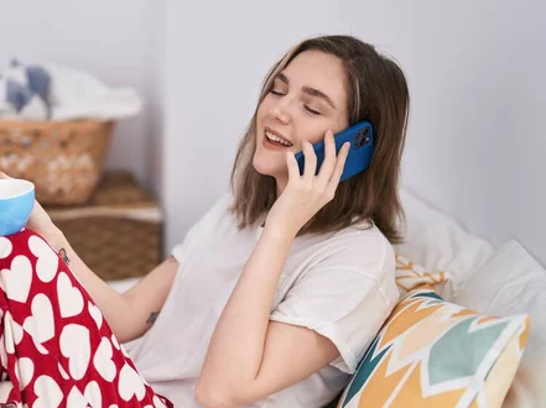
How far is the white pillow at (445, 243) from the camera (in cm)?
144.9
